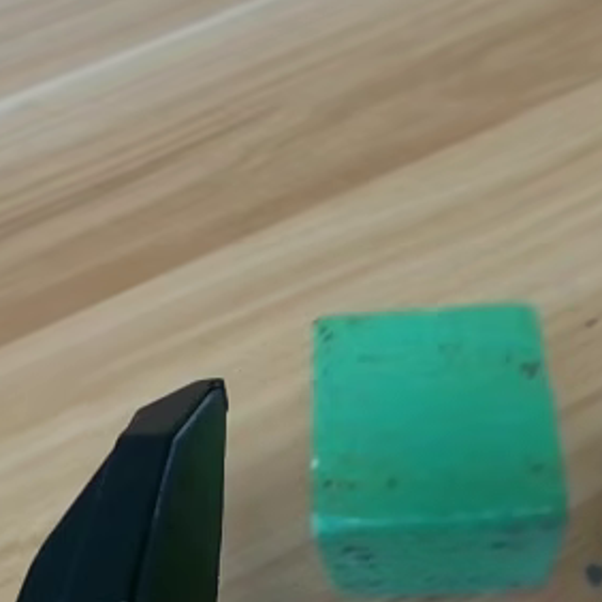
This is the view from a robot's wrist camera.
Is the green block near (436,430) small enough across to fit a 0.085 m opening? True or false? true
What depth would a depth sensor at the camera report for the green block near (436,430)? approx. 0.136 m
